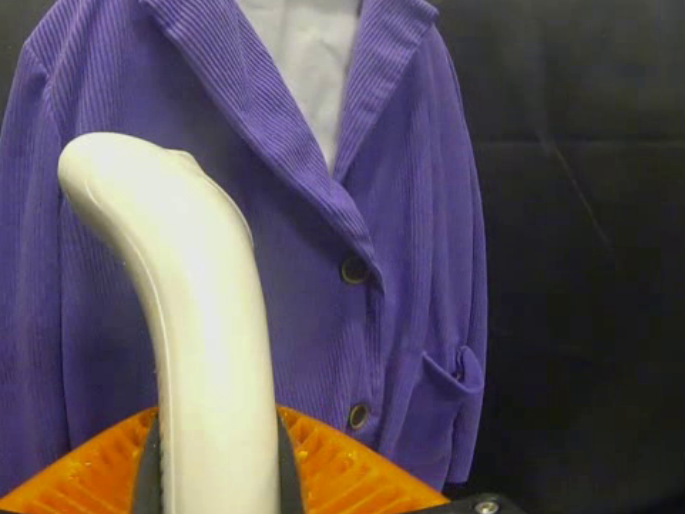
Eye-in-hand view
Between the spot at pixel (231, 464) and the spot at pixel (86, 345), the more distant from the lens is the spot at pixel (86, 345).
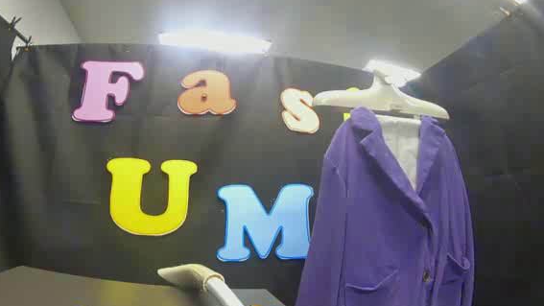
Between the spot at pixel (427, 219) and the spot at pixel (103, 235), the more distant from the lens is the spot at pixel (103, 235).
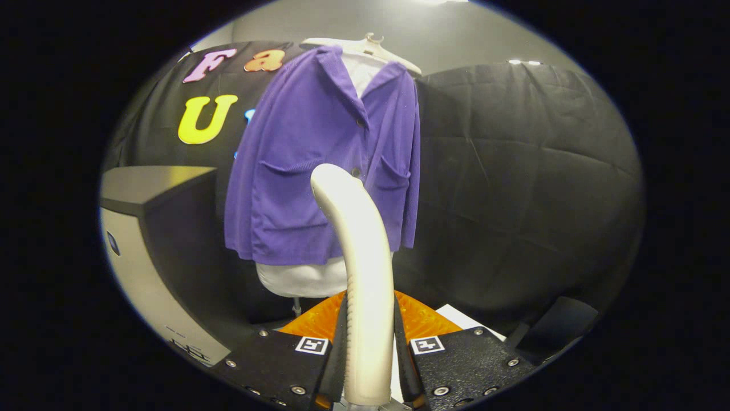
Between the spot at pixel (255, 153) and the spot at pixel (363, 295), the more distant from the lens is the spot at pixel (255, 153).
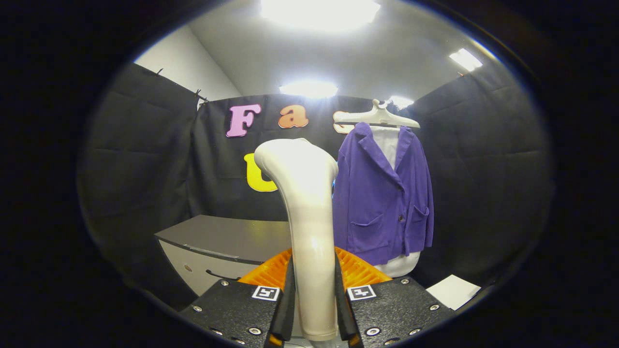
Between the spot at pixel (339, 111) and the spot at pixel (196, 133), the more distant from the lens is the spot at pixel (339, 111).
